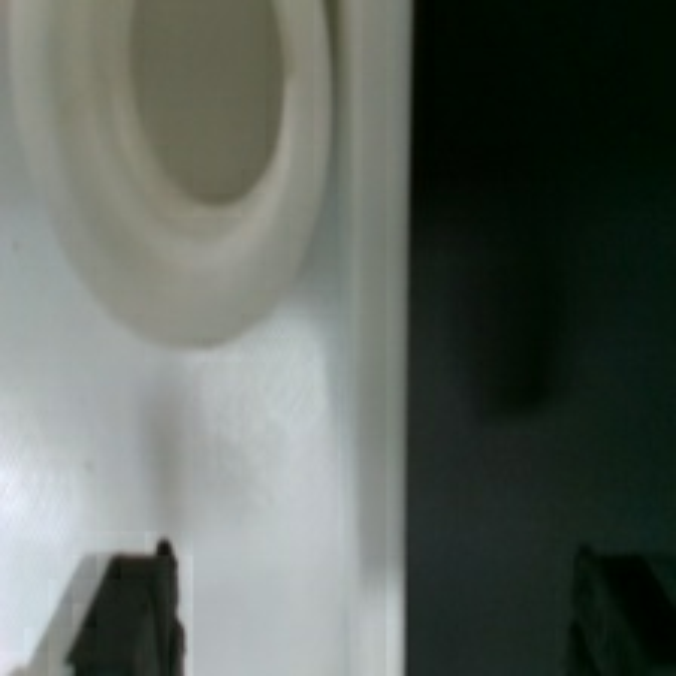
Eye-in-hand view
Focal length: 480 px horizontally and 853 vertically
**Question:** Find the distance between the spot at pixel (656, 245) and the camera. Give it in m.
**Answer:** Depth: 0.094 metres.

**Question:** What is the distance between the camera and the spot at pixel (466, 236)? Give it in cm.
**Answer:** It's about 9.0 centimetres away.

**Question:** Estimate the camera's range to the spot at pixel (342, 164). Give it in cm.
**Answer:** 8.5 centimetres from the camera.

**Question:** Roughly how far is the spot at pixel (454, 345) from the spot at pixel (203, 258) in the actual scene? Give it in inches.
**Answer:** Just about 1.9 inches.

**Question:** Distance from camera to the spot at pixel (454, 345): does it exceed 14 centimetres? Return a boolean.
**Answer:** False

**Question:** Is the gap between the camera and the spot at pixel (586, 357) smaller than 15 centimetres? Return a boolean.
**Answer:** True

